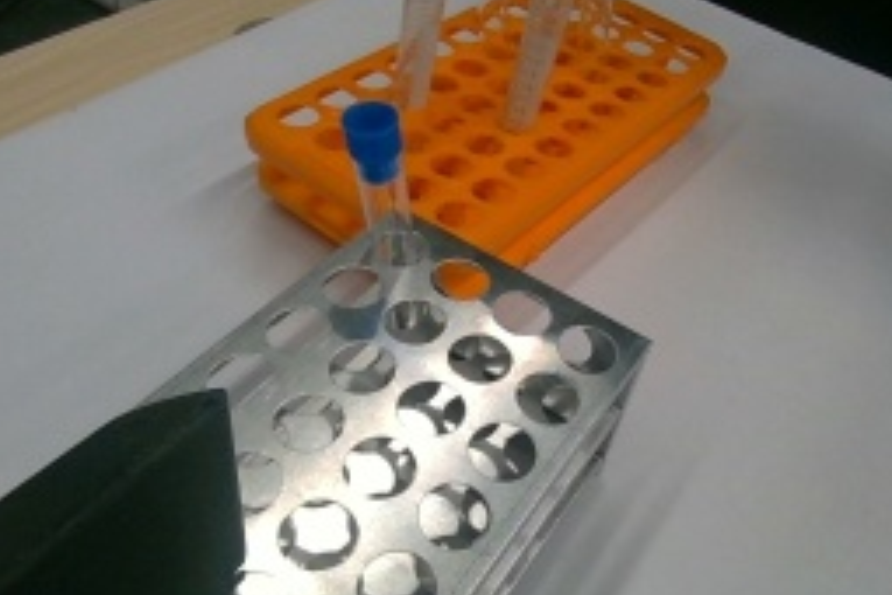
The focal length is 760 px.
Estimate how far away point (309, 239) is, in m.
0.347
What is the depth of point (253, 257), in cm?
33.6
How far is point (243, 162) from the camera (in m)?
0.374
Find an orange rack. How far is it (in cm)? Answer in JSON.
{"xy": [505, 187], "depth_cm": 32.1}
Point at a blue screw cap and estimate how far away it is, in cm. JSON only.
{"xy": [372, 120], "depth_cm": 20.8}
